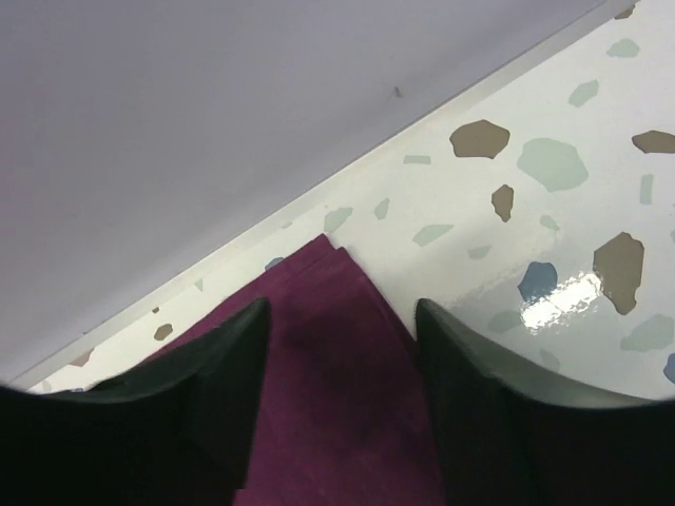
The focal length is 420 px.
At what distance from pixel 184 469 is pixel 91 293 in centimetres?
14.4

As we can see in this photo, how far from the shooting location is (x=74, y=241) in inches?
6.34

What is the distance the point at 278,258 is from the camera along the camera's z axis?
0.174 metres

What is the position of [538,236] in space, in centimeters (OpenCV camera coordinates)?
(6.8, -0.8, 14.6)

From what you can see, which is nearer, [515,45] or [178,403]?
[178,403]

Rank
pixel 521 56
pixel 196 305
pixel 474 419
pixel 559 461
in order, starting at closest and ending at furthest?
pixel 559 461
pixel 474 419
pixel 521 56
pixel 196 305

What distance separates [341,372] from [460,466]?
0.228ft

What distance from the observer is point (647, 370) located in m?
0.130

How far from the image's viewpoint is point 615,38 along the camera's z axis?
14.9 cm

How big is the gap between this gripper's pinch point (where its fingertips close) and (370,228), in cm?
3.5

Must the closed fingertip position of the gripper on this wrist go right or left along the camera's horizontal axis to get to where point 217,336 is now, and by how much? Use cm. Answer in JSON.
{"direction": "left", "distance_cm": 3.2}

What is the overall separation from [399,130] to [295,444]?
12.9cm

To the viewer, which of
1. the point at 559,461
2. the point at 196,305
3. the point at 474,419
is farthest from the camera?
the point at 196,305

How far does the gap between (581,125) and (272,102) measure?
0.362ft

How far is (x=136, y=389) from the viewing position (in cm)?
7.2

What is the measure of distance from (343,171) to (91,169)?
3.59 inches

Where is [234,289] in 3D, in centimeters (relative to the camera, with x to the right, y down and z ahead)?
(-4.8, 1.3, 17.8)

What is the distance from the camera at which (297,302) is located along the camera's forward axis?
0.548 ft

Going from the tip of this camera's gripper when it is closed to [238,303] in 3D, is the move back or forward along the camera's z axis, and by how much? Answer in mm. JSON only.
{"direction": "forward", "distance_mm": 26}

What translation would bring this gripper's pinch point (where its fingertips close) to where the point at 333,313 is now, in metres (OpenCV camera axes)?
(-0.003, 0.003, 0.012)

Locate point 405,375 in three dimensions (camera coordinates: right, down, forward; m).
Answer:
(0.022, 0.042, 0.150)

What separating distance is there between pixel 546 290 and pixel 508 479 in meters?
0.090

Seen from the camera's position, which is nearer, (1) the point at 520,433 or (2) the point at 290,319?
(1) the point at 520,433

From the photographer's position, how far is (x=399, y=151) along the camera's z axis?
0.543 ft

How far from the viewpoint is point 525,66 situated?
0.157m

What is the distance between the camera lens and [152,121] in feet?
0.436

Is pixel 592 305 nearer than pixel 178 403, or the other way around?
pixel 178 403
